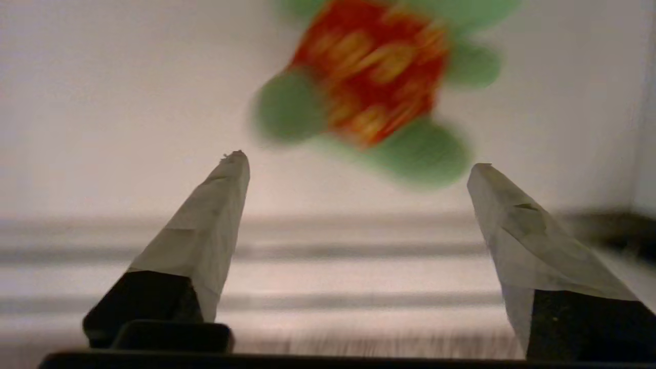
Q: Report the depth value at the spot at (64, 24).
[1] 10.4 cm [2] 21.7 cm
A: 2
Q: Depth reading at the spot at (331, 157)?
[1] 23.7 cm [2] 14.1 cm
A: 1
Q: How far is the spot at (384, 183) from where the picture was taken?
[1] 16.5 cm [2] 24.2 cm
A: 2
Q: Depth reading at the spot at (400, 234)?
[1] 25.3 cm [2] 48.6 cm [3] 6.8 cm [4] 13.1 cm
A: 1
Q: Could you estimate how far the spot at (372, 335) is from the camera?
[1] 16.9 cm [2] 26.4 cm [3] 41.2 cm [4] 64.4 cm
A: 2
Q: the camera and the spot at (201, 145) less than 40 cm apart?
[1] Yes [2] No
A: 1
